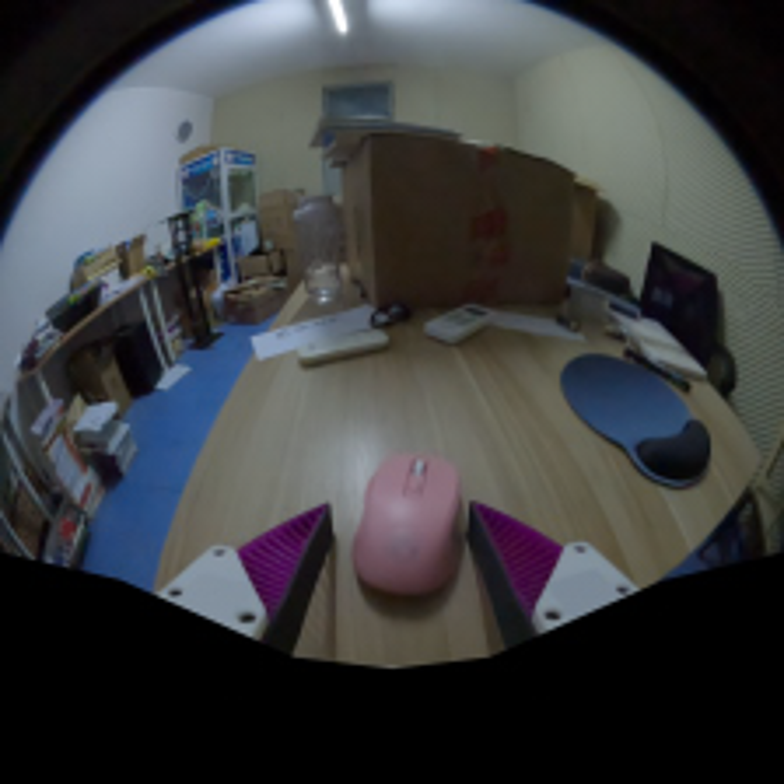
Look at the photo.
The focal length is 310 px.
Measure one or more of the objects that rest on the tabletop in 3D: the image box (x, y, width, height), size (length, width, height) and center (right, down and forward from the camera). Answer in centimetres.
1. pink computer mouse: [354, 455, 104, 140]; [8.9, 5.9, 3.9]; [1.2, 8.2, 17.4] cm

